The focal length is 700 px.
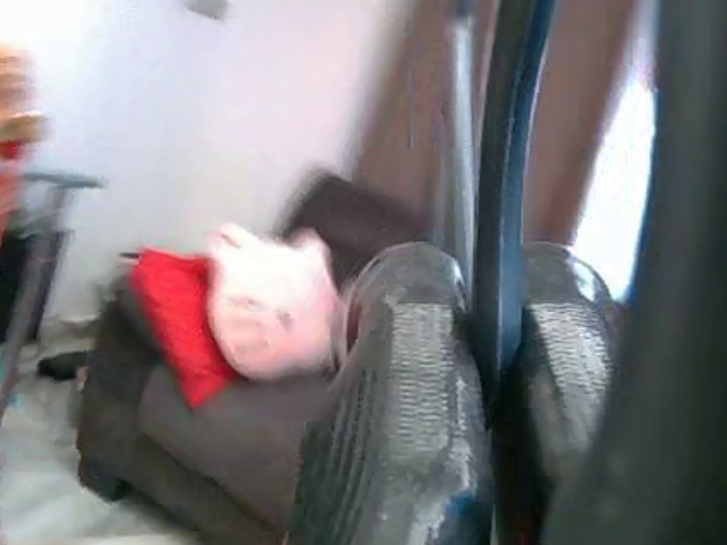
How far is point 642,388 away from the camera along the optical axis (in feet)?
0.22

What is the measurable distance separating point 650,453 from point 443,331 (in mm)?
24

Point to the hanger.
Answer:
(525, 76)

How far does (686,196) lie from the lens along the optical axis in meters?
0.06

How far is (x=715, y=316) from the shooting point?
2.38 inches

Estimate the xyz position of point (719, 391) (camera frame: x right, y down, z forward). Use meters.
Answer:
(0.032, 0.011, 0.061)

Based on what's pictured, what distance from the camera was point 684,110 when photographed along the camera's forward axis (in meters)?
0.06

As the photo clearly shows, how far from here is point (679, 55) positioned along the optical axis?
5.9 centimetres

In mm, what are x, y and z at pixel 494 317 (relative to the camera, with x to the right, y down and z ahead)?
(14, 5, 73)

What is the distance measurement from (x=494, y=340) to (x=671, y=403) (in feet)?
0.06

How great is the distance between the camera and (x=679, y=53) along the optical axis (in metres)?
0.06

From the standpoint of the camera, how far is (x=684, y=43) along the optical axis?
0.06 meters

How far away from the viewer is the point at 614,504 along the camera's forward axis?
0.238 ft

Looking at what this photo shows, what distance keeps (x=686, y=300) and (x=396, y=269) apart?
0.03 metres
